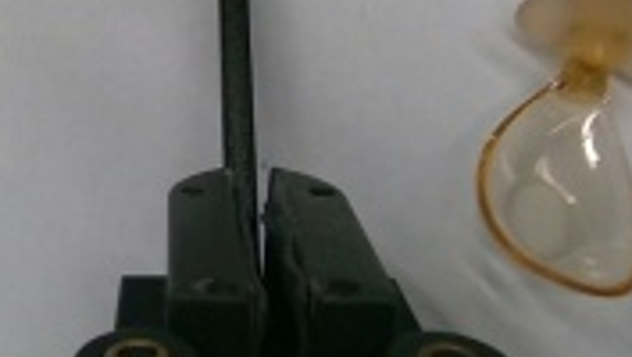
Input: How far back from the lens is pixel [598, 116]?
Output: It's about 14.3 cm away.
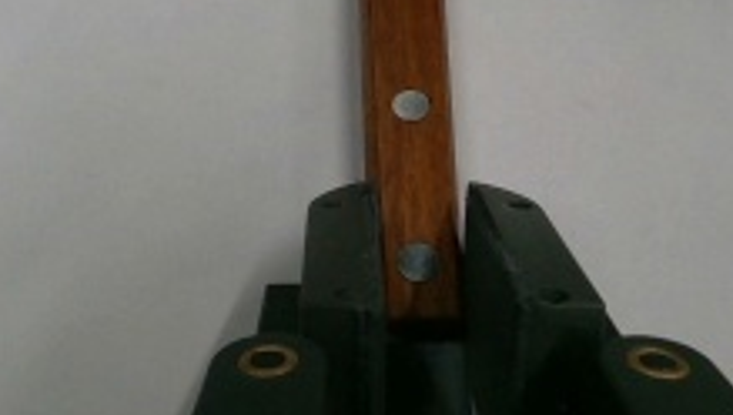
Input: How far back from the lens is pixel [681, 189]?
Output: It's about 12.0 cm away.
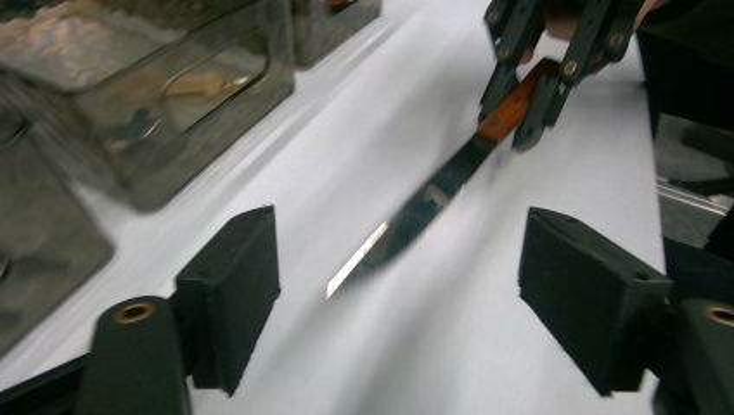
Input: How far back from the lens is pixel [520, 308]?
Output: It's about 18.0 cm away.
